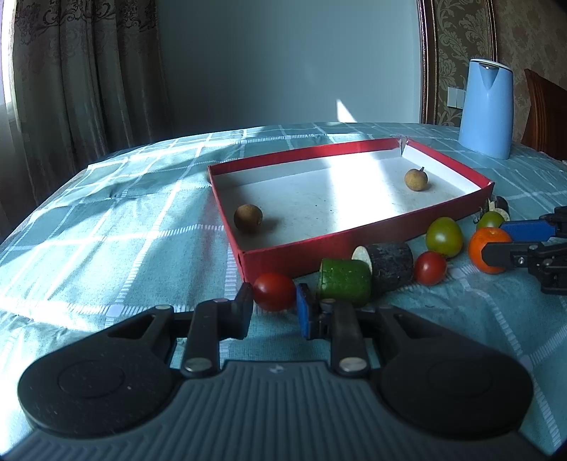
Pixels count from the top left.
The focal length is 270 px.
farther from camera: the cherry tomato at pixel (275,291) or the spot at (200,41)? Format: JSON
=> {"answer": "spot at (200,41)"}
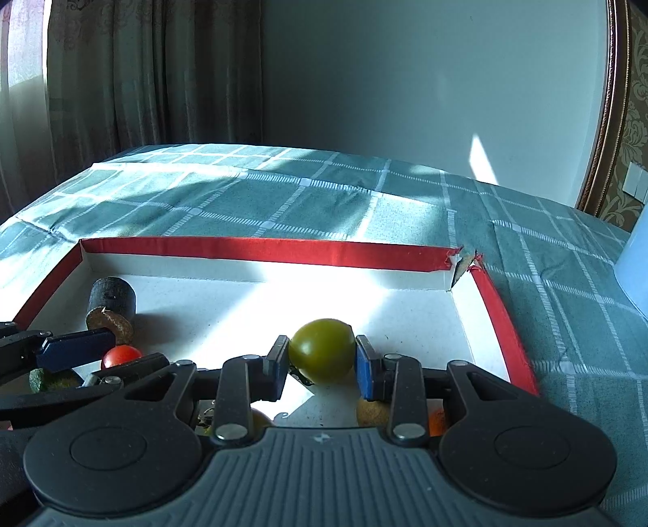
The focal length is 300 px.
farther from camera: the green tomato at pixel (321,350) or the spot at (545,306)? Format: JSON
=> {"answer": "spot at (545,306)"}
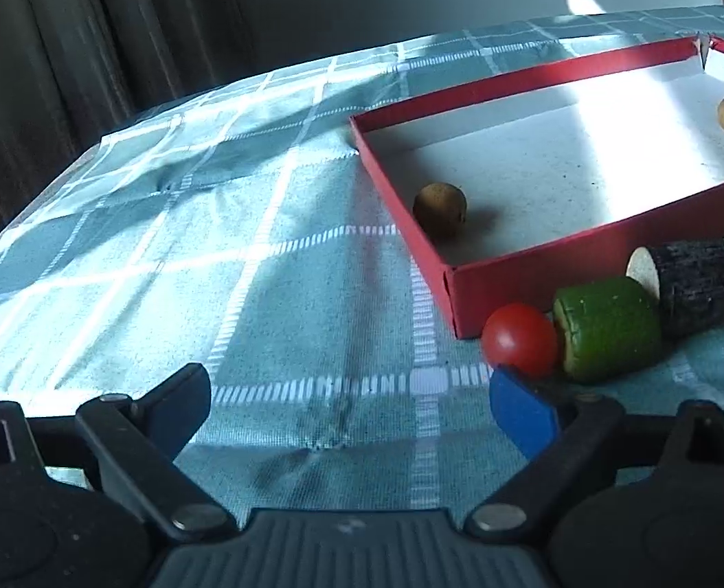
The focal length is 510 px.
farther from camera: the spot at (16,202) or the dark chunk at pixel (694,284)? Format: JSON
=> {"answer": "spot at (16,202)"}
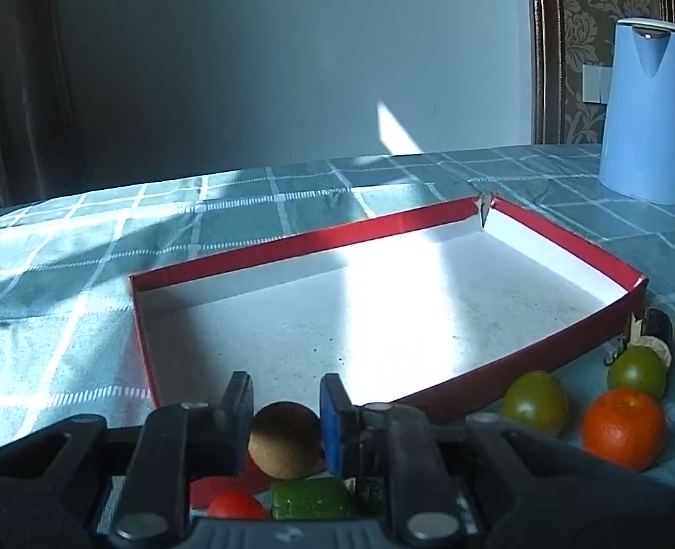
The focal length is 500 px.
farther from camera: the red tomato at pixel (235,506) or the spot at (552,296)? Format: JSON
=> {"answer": "spot at (552,296)"}
